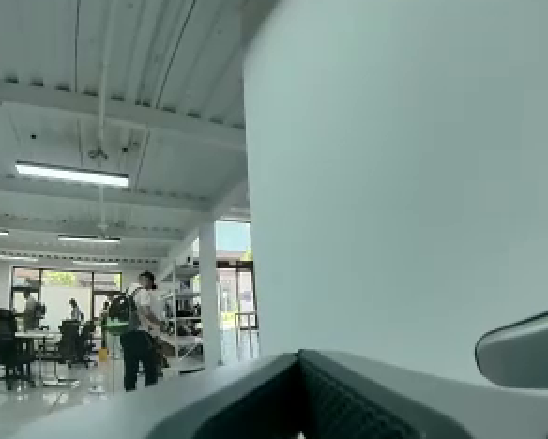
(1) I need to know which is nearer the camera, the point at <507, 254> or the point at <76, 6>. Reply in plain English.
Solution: Looks like the point at <507, 254>.
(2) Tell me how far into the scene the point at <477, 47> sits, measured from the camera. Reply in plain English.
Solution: 0.428 m or so.
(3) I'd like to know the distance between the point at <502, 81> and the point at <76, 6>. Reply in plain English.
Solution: Around 2.453 m, point to point.
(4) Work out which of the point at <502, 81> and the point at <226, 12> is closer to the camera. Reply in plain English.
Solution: The point at <502, 81>, by the look of it.
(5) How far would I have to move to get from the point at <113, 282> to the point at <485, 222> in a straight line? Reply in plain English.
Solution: Close to 6.353 m.
